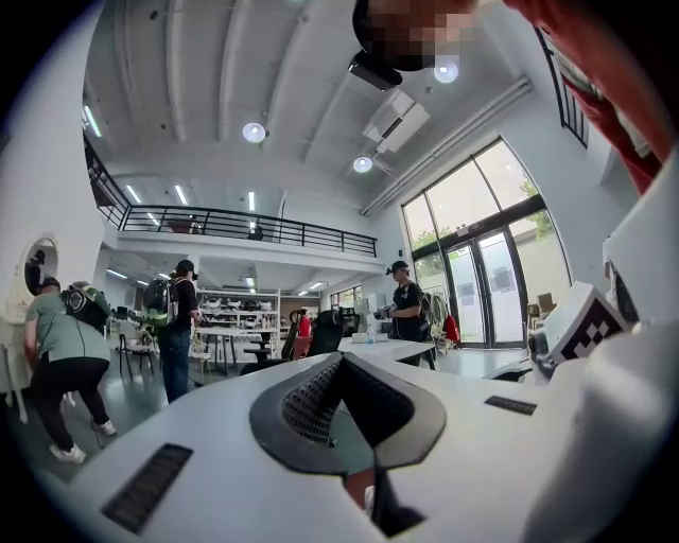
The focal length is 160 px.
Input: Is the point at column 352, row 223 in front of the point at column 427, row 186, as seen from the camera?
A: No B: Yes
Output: A
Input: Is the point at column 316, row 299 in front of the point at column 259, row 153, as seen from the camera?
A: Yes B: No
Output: B
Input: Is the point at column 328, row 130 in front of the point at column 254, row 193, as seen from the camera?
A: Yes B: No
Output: A
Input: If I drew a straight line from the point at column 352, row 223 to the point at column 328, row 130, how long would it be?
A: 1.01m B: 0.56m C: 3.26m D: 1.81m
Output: C
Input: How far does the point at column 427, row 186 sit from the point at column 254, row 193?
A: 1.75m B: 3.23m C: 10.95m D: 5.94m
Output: D
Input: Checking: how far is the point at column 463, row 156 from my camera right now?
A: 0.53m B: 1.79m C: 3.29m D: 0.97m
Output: C
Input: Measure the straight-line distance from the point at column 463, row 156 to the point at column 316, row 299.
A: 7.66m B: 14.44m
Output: A
